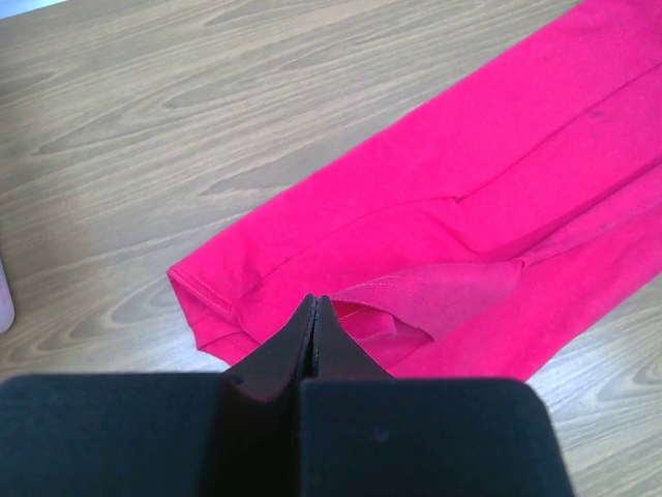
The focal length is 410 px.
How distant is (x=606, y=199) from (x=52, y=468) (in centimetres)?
43.1

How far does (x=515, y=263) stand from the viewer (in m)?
0.341

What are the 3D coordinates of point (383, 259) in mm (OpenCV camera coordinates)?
(42, 5, 343)

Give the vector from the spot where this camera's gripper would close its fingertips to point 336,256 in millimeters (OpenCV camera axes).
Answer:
(9, -16, 194)

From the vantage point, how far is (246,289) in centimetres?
32.9

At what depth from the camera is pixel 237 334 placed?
0.333 meters

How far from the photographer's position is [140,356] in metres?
0.331

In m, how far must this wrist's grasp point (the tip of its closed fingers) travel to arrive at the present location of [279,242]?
0.198

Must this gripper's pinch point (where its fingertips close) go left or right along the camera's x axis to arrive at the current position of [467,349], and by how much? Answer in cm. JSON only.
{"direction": "right", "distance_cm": 11.6}

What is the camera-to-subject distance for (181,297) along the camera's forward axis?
334mm

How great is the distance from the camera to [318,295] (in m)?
0.339

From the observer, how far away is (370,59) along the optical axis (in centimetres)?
38.4

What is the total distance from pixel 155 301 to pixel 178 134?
152 millimetres

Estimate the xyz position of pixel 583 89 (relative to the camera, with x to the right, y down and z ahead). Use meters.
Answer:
(0.237, -0.155, 0.380)

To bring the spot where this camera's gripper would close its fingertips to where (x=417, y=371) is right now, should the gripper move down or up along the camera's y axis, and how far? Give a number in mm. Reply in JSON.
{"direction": "down", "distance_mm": 77}

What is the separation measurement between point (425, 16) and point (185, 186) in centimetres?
28.4

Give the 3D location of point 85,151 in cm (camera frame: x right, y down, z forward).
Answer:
(-22.4, -9.2, 36.1)

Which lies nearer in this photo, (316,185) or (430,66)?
(316,185)

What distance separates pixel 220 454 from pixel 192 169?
13.98 inches

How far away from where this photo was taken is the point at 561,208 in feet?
1.179

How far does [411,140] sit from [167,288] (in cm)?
24.9

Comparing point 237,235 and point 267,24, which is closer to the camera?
point 237,235

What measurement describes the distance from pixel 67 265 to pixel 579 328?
43.9 centimetres

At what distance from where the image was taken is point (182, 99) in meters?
0.372

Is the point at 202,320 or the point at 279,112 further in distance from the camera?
the point at 279,112
